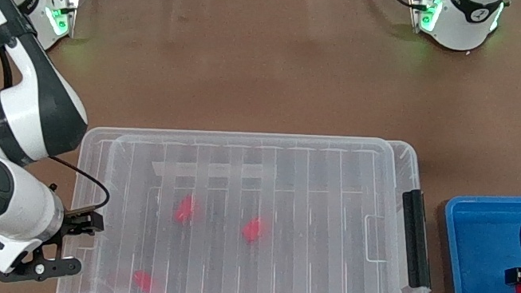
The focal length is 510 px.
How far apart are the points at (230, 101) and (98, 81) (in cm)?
33.6
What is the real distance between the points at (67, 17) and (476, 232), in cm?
113.2
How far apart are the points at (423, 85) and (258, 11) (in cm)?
45.8
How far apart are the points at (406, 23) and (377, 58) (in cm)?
13.6
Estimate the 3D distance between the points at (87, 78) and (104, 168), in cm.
40.7
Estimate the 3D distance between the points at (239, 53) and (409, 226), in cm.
62.6
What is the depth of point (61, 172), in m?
1.19
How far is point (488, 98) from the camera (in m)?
1.24
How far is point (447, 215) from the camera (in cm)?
111.6
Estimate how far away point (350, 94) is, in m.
1.25
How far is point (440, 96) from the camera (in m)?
1.25
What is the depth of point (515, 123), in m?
1.22
